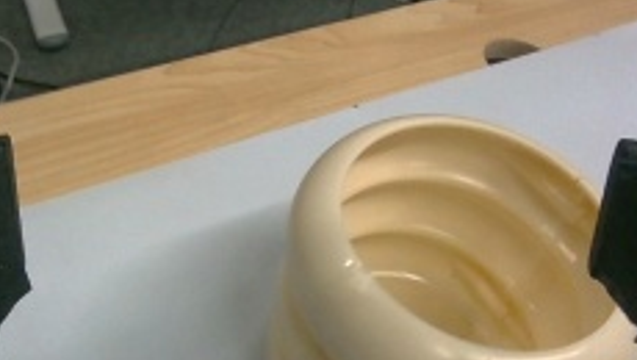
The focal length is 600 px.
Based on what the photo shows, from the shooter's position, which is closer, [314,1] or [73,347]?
[73,347]

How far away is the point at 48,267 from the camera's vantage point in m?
0.253

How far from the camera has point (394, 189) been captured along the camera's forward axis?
0.222 m

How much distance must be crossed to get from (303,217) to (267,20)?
53.14 inches

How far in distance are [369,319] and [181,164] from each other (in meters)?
0.173

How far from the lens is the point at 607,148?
357mm

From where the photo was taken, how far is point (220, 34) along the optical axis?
4.570 ft

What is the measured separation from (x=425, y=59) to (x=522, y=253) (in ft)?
0.756

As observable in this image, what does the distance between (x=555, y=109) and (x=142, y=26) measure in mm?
1191

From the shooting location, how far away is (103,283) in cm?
25.2

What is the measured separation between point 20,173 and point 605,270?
29.3cm

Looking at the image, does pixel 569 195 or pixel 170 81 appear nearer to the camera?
pixel 569 195

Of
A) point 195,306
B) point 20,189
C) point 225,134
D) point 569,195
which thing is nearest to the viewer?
point 569,195

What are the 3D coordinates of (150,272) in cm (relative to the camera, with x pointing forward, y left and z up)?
(26.0, 7.4, -4.0)

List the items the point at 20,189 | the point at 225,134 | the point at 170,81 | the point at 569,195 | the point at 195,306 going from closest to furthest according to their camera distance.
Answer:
1. the point at 569,195
2. the point at 195,306
3. the point at 20,189
4. the point at 225,134
5. the point at 170,81

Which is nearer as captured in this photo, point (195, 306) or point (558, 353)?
point (558, 353)

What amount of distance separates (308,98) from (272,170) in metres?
0.086

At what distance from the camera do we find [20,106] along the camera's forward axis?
13.28 inches

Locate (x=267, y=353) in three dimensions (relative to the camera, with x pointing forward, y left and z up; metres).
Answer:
(0.243, 0.021, -0.068)

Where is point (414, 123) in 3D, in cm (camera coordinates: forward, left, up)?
(19.9, -3.0, 1.9)

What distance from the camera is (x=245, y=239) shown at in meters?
0.278

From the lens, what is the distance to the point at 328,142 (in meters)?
0.327

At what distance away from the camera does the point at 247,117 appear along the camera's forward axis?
0.360 m
